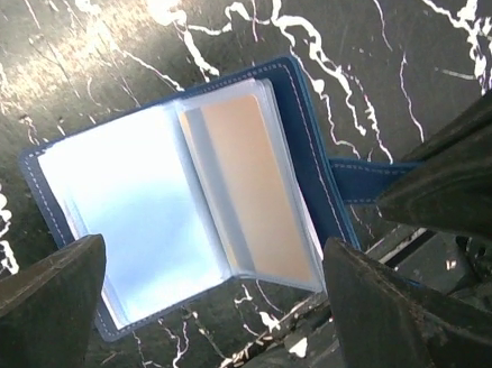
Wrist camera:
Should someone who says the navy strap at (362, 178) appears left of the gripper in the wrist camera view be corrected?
yes
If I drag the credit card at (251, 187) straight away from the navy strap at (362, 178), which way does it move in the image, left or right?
left
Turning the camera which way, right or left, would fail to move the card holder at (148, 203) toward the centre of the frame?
right
